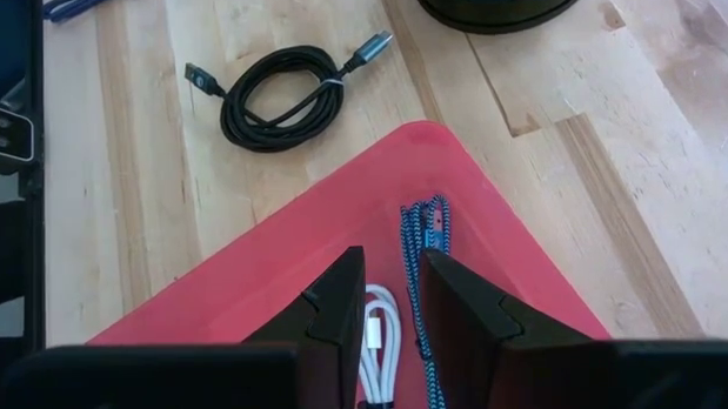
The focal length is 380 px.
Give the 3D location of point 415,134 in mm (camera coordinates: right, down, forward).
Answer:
(25, -34, 187)

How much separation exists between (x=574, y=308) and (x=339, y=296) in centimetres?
17.8

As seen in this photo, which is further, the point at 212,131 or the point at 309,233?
the point at 212,131

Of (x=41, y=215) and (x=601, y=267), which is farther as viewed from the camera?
(x=41, y=215)

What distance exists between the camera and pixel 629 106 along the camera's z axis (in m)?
0.220

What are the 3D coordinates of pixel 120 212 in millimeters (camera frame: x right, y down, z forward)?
(-191, 6, 299)

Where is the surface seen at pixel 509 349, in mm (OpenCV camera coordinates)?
(22, 22, 58)

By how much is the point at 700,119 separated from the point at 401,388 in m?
0.222

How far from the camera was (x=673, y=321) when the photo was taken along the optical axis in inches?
7.50

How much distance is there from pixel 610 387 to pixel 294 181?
0.241 meters

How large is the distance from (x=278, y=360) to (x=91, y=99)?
40.0 centimetres

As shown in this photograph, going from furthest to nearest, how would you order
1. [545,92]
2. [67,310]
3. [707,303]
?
[67,310], [545,92], [707,303]

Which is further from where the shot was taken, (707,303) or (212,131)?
(212,131)

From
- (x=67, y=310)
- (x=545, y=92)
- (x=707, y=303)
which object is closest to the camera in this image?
(x=707, y=303)

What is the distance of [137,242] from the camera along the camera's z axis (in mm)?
288

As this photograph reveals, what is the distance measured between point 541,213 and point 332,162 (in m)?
0.135

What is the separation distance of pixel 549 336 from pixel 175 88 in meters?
0.336

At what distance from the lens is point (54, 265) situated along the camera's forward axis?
0.304 meters

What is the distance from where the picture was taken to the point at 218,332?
0.826ft

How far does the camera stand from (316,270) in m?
0.244

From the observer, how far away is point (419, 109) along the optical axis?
254 millimetres

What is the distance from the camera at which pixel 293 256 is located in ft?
0.801

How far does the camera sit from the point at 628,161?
0.213 meters
